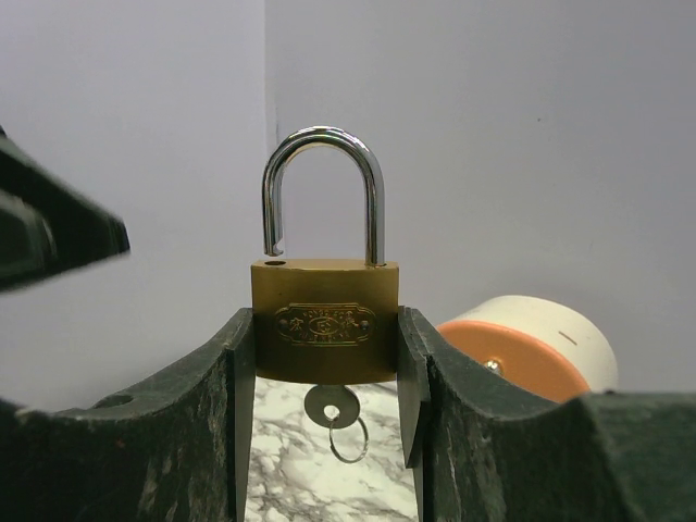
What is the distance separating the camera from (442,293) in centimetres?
75.0

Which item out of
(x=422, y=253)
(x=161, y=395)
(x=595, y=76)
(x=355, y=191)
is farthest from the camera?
(x=355, y=191)

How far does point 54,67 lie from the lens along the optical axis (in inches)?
23.56

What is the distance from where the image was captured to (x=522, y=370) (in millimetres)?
450

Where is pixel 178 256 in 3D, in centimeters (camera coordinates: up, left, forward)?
(1.3, 32.2, 80.3)

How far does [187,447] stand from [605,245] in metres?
0.642

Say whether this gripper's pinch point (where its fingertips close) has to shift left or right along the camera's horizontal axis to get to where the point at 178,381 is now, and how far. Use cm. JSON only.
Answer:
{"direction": "left", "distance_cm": 2.7}

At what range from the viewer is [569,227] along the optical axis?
23.98 inches

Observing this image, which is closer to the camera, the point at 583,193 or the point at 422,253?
the point at 583,193

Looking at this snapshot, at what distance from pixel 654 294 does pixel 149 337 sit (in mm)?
811

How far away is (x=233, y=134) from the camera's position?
0.849 metres

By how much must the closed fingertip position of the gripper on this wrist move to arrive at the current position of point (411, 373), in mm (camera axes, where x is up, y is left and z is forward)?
(-9, -22, -43)

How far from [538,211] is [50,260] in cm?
63.0

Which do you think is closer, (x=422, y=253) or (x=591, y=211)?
(x=591, y=211)

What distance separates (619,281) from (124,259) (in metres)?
0.768

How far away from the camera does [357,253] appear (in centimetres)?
85.2

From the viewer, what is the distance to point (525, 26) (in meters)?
0.595

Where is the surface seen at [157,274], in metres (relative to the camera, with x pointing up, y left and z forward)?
(-0.021, 0.351, 0.775)

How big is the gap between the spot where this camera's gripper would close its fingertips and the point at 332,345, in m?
0.019

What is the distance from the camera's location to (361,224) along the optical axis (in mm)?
832

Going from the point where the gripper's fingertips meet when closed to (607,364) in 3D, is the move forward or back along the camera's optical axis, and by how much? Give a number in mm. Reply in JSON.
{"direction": "forward", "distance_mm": 358}

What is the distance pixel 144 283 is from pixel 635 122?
79.4 cm

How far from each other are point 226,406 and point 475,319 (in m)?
0.438

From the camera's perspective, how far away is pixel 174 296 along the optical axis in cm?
81.1

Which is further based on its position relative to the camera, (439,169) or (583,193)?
(439,169)

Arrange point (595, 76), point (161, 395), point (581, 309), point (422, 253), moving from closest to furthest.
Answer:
point (161, 395)
point (595, 76)
point (581, 309)
point (422, 253)

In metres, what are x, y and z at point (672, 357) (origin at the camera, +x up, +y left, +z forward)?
(-0.124, -0.426, 0.558)
